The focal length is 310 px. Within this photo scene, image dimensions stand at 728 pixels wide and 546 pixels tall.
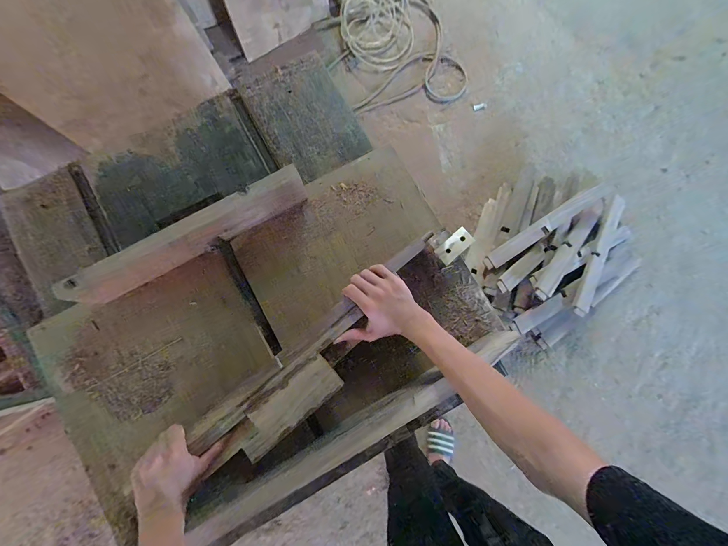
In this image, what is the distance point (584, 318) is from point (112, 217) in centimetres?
171.5

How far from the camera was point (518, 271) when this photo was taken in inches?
57.42

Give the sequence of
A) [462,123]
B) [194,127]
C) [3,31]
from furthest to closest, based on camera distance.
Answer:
[462,123], [3,31], [194,127]

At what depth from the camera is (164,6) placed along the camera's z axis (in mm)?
1076

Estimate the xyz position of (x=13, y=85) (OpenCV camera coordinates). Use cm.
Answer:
(-103.5, -55.2, 92.9)

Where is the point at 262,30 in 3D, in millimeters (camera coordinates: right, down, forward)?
(-469, -1122, 1455)

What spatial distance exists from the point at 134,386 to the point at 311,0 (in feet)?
5.847

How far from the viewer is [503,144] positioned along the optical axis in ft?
4.976

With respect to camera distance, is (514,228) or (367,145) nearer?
(367,145)

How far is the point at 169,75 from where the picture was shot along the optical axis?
1.182m

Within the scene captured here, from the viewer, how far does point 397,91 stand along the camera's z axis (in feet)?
5.192

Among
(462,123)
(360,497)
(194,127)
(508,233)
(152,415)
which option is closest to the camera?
(152,415)

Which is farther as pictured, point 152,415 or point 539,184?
point 539,184

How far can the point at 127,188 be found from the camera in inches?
25.03

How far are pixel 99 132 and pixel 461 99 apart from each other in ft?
5.085

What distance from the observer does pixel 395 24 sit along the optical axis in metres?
1.630

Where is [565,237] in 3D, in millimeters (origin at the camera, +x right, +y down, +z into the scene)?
(904, -160, 1412)

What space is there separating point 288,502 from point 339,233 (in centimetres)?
46.1

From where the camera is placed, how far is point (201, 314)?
0.576 meters

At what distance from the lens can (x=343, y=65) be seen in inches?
61.59

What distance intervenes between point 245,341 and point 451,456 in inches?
41.95

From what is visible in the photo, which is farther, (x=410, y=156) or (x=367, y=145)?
(x=410, y=156)
